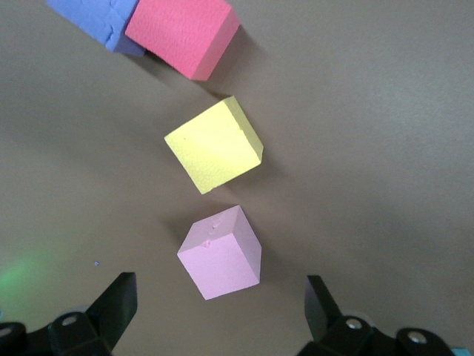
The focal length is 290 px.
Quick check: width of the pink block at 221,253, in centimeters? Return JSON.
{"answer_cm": 8.3}

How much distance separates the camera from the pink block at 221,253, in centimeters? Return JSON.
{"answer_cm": 26.7}

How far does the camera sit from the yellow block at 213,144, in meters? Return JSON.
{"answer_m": 0.233}

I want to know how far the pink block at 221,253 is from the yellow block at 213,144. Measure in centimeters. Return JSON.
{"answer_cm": 10.2}

